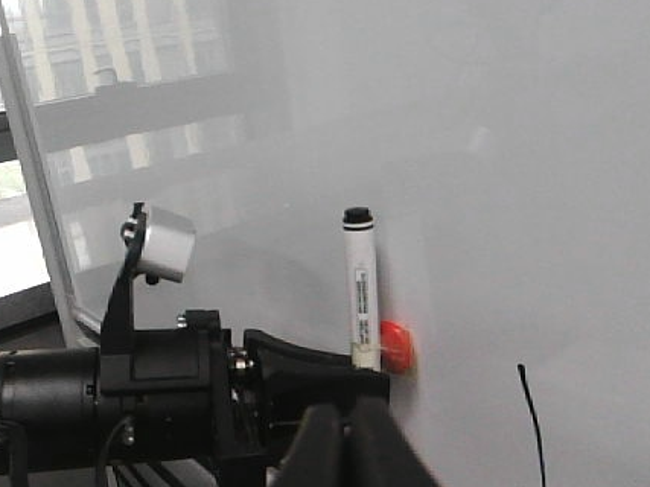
Compare the depth of the spot at pixel 156,120 and the spot at pixel 20,82. Which is farther?

It would be the spot at pixel 20,82.

Say the depth of the spot at pixel 358,312.

37.6cm, roughly.

Quick one: depth of the spot at pixel 122,335?

The depth is 34.5cm.

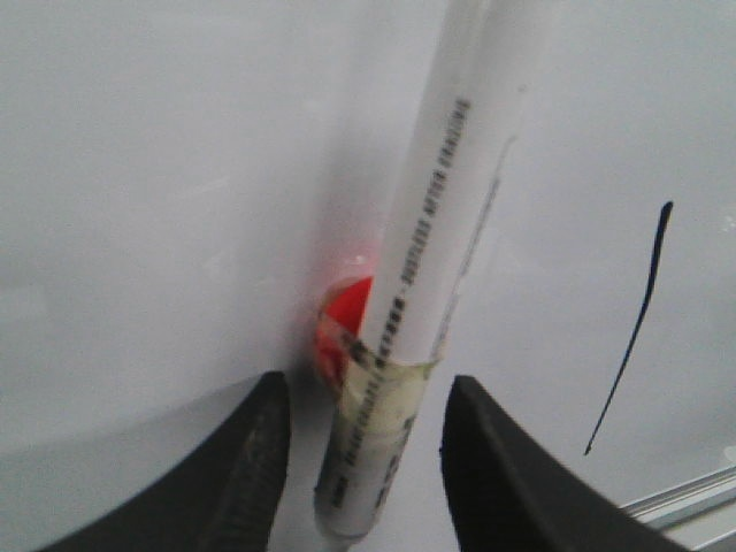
Say the depth of the spot at pixel 459,263.

8.9cm, roughly.

Quick one: depth of the spot at pixel 130,183?

The depth is 9.3cm.

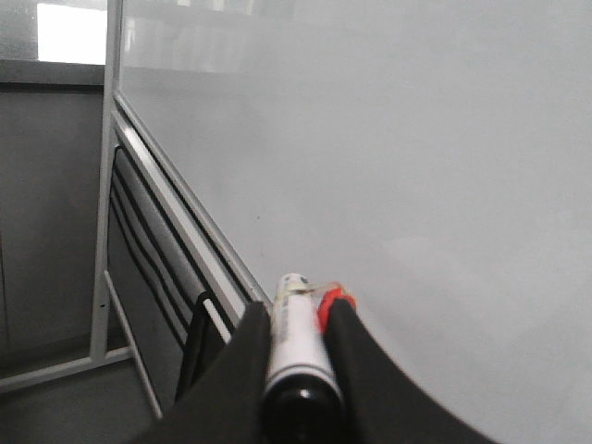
Say the depth of the spot at pixel 402,365.

29.5cm, roughly.

Quick one: depth of the spot at pixel 308,388?

The depth is 7.7cm.

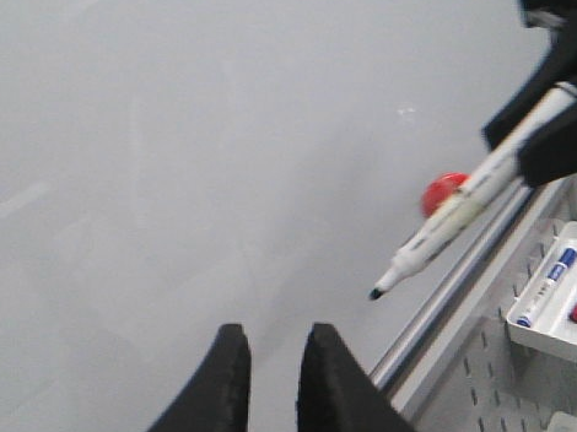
Say the depth of the spot at pixel 124,317.

31.5cm, roughly.

Quick one: depth of the spot at pixel 26,225?

The depth is 27.4cm.

